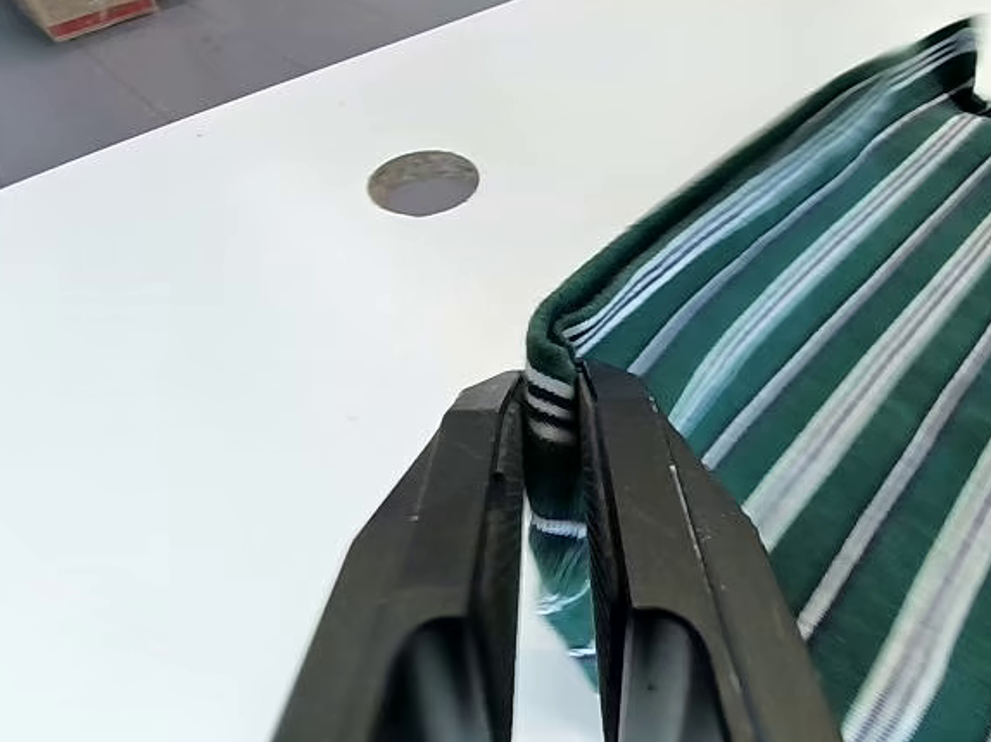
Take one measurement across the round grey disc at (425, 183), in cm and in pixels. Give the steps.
Actual size ≈ 6.2 cm
Edge pixels: (368, 183), (479, 183)
Size in pixels = 479 - 368 = 111 px
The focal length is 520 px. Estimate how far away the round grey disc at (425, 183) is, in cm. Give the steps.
Depth = focal length · actual size / size in pixels = 520 · 6.2 / 111 = 29.0 cm
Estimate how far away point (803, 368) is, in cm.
16.8
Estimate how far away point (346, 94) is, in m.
0.348
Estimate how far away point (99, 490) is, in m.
0.187
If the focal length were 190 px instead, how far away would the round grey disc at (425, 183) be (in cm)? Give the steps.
Depth = focal length · actual size / size in pixels = 190 · 6.2 / 111 = 10.6 cm
